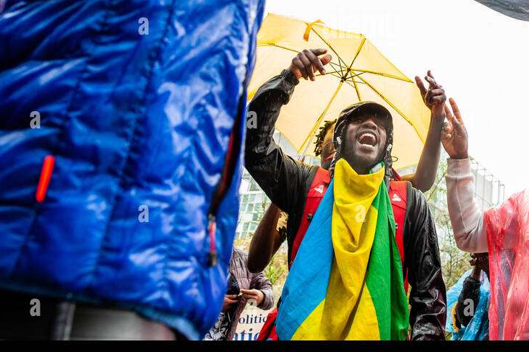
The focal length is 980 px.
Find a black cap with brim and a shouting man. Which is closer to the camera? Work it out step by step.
Black cap with brim: pixel (368, 107), depth ≈ 356.1 cm
Shouting man: pixel (349, 223), depth ≈ 317.8 cm
Compare the depths: 317.8 < 356.1
Answer: shouting man
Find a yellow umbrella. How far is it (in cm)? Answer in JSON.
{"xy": [338, 85], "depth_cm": 492.7}
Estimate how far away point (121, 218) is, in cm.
162.9
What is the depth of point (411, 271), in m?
3.288
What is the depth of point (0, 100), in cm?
167.9
